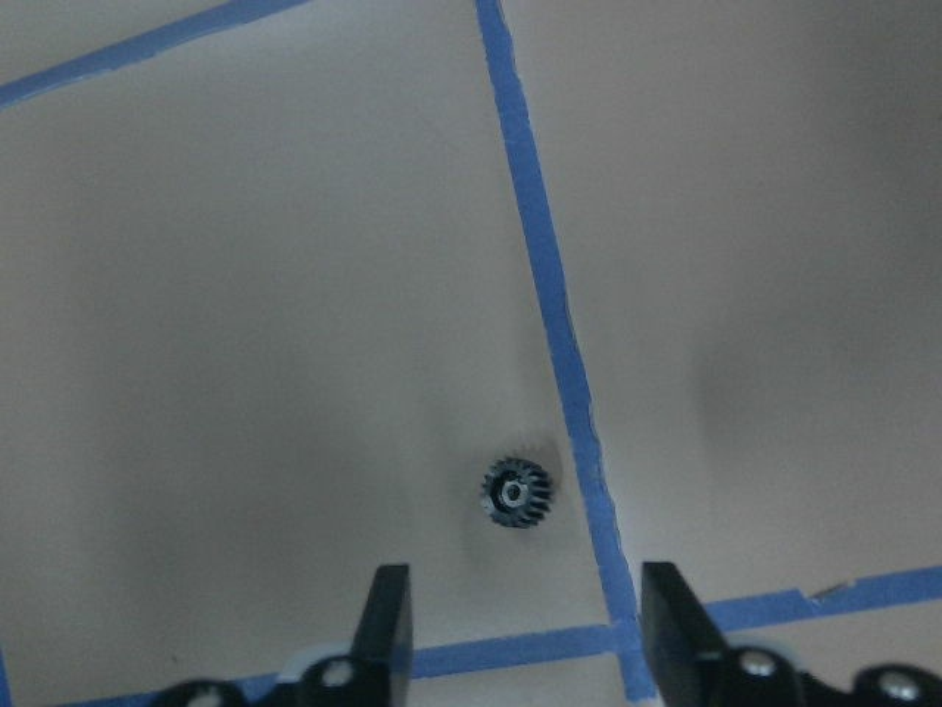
Question: How far are the tips of the gripper jaws from the small dark bearing gear (inches)?
Answer: 2.6

